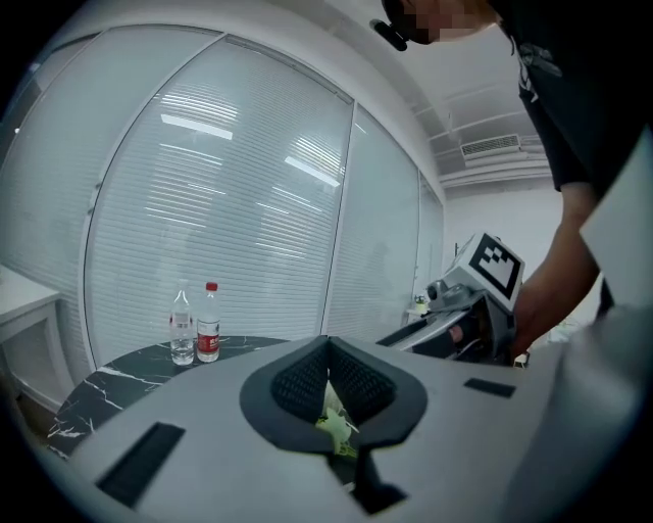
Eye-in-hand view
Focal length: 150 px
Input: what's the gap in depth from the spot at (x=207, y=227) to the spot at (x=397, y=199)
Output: roughly 75.2 cm
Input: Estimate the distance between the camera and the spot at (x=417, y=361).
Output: roughly 6.4 cm
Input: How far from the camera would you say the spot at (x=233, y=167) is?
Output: roughly 53.2 cm
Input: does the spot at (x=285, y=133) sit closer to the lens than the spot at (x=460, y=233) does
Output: yes
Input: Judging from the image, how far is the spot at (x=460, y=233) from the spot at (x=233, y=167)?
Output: roughly 303.4 cm
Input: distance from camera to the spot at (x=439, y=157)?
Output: roughly 209.7 cm
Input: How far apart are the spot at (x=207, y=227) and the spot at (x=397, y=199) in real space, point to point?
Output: roughly 138.7 cm
